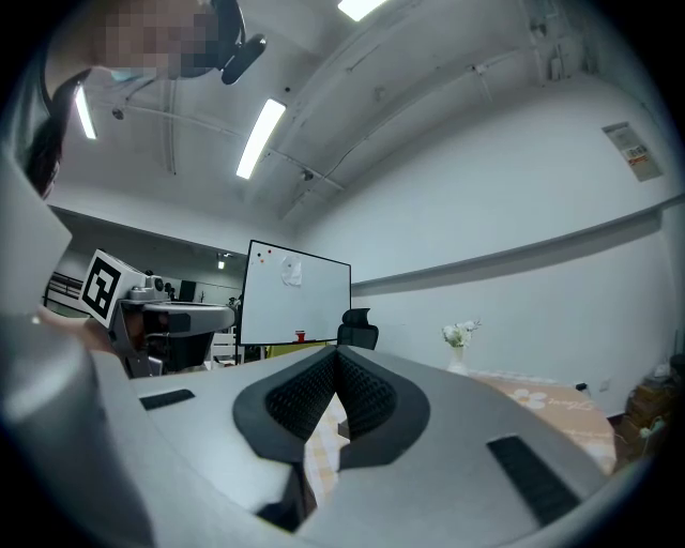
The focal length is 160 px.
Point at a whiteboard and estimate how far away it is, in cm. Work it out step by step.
Pixel: (293, 291)
Opposite edges: (292, 343), (302, 252)
Size in pixels = √((302 - 292)² + (343 - 252)²) = 92 px
Actual size ≈ 88.8 cm
Distance = focal length · actual size / size in pixels = 160 · 88.8 / 92 = 154.4 cm
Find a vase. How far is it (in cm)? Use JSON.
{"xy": [455, 366], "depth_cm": 54.1}
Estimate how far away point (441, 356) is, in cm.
118.3
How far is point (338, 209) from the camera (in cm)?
253.3
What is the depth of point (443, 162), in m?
1.29
